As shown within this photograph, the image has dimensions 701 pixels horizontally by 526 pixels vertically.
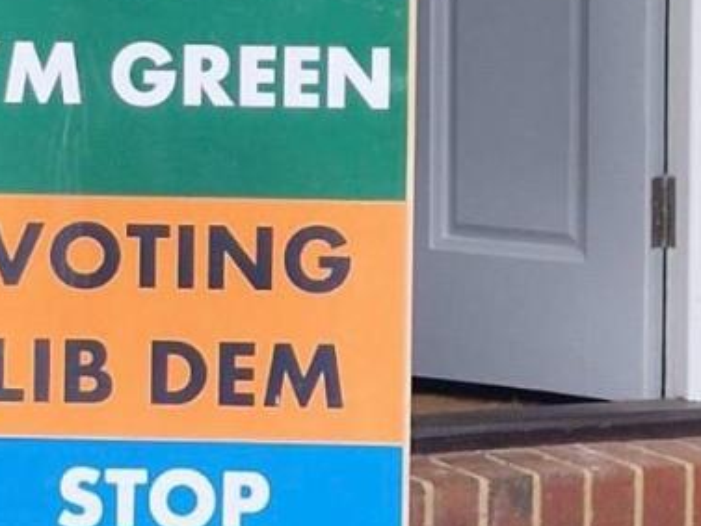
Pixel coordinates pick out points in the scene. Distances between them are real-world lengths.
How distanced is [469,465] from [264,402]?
220cm

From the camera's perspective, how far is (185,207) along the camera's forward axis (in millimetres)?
3022

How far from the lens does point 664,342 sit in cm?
553

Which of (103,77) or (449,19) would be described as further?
(449,19)

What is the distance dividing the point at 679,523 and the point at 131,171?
237 cm

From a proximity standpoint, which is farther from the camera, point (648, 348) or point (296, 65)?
point (648, 348)

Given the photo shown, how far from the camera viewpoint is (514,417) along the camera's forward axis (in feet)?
17.6

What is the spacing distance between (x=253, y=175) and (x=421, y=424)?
2371 millimetres

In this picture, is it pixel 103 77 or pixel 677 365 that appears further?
pixel 677 365

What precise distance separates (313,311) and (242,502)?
0.20 m

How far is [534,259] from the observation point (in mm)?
5798

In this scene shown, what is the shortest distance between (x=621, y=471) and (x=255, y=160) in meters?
2.24

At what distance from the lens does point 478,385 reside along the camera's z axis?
5841 millimetres

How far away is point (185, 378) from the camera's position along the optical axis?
2996 millimetres

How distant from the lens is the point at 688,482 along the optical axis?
519cm

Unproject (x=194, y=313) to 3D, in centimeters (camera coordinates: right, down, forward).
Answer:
(-15, 5, 301)

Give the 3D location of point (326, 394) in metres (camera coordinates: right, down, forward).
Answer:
(-0.02, 0.13, 3.01)

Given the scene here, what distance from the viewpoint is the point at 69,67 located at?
3.02m

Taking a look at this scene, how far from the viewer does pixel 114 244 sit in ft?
9.92

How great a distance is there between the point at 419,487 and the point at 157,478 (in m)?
2.07

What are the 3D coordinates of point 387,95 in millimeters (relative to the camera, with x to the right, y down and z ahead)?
(36, -165, 3037)
